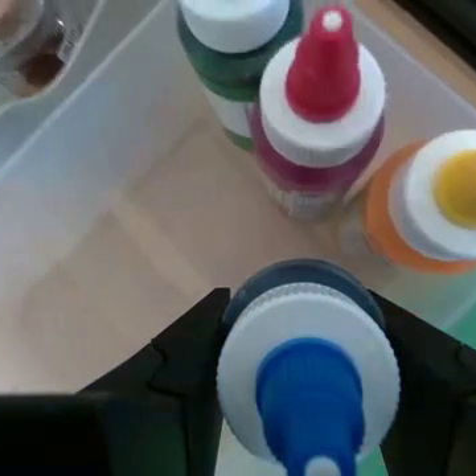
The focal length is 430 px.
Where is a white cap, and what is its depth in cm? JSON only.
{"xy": [234, 25], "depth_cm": 10.0}
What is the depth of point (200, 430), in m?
0.071
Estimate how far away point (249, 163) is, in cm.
19.2
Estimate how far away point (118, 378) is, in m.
0.063
